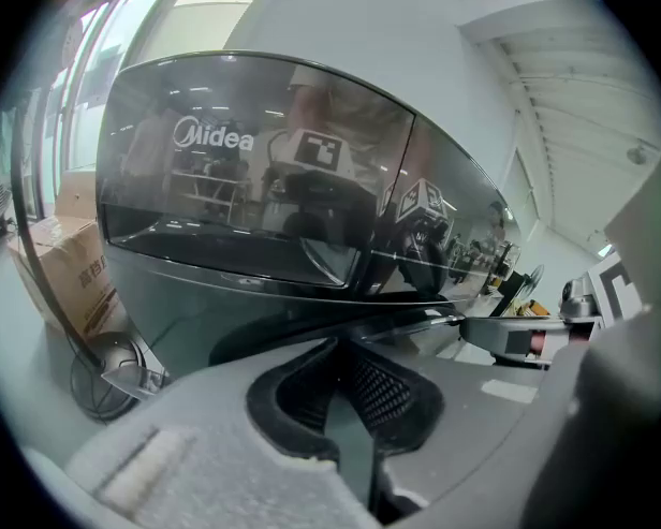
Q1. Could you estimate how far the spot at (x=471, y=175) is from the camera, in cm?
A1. 9.1 cm.

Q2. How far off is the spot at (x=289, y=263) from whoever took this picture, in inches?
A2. 3.8 in.

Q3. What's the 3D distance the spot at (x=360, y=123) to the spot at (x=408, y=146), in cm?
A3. 3.1 cm.

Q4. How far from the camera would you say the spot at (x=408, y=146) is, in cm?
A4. 7.5 cm.

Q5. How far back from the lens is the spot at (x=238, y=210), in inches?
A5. 3.0 in.

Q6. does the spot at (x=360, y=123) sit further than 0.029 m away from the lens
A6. Yes.

